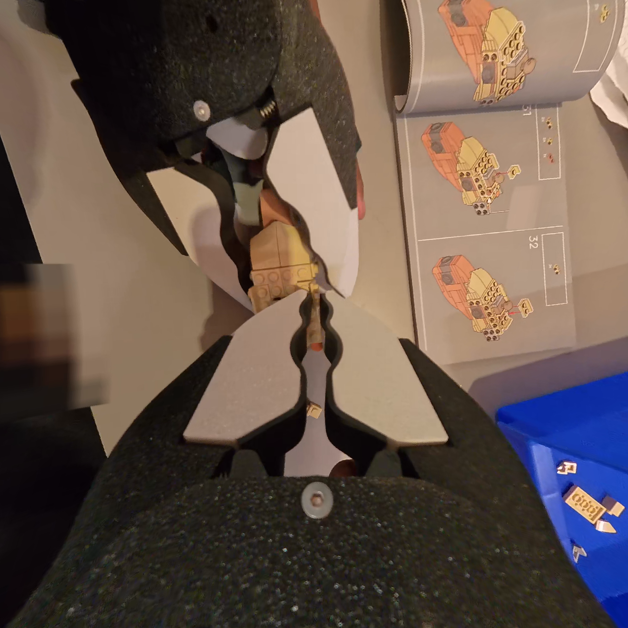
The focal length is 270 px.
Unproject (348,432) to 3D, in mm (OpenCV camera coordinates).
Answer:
(9, 31, 70)

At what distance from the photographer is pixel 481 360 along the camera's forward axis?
0.686 feet

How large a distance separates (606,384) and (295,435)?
262 millimetres

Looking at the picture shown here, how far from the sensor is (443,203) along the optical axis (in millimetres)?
197

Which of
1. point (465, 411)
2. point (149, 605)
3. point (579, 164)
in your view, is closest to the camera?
point (149, 605)

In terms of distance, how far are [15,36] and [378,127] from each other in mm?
242

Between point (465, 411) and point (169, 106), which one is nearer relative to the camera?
point (465, 411)

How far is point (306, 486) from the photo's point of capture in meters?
0.052

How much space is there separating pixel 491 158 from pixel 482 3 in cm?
8.5

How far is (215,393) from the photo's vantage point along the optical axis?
75 mm

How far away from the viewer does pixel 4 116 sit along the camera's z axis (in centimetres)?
17.8

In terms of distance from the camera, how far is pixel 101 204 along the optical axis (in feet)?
0.607

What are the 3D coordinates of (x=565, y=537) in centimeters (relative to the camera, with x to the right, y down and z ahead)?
(15.4, 13.6, 16.4)

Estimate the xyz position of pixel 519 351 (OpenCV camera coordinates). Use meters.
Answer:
(0.158, 0.029, 0.207)

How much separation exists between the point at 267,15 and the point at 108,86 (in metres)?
0.060

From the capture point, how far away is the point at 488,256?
0.660 ft

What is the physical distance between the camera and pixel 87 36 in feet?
0.283

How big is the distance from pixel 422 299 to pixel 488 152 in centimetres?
11.7

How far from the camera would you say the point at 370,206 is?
19.7cm

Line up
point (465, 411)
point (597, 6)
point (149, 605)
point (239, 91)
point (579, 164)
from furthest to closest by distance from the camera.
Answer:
point (579, 164)
point (597, 6)
point (239, 91)
point (465, 411)
point (149, 605)

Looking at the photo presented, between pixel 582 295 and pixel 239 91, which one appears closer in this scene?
pixel 239 91

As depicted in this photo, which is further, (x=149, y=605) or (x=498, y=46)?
(x=498, y=46)

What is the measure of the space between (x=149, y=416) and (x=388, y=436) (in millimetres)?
59
